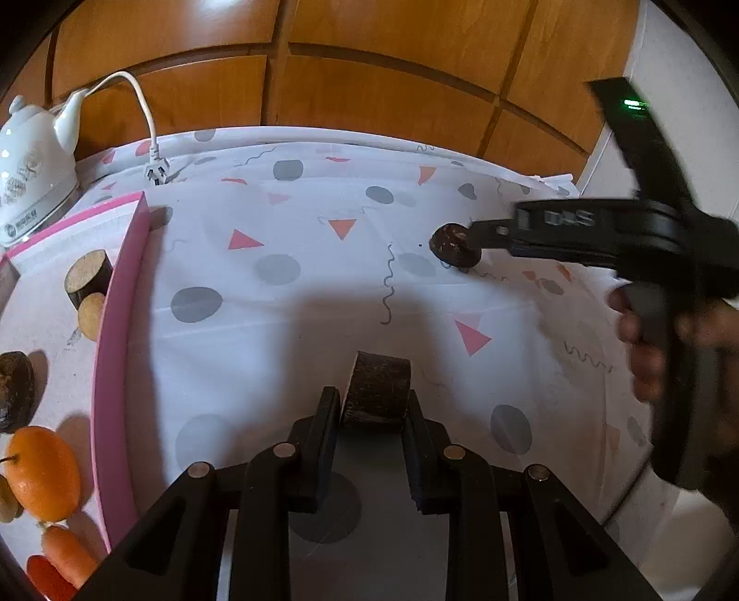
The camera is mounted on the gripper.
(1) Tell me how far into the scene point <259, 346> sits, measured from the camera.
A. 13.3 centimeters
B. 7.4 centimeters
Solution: A
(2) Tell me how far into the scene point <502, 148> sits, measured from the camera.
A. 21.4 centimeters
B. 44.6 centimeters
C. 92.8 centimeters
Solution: B
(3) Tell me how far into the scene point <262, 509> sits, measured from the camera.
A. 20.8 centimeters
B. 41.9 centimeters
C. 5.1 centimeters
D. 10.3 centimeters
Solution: C
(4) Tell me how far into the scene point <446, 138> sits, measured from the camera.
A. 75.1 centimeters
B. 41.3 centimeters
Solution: B
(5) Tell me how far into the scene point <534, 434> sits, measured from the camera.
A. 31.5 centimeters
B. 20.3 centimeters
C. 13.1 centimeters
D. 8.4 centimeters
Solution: C
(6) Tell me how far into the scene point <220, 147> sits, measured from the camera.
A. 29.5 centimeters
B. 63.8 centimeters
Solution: A
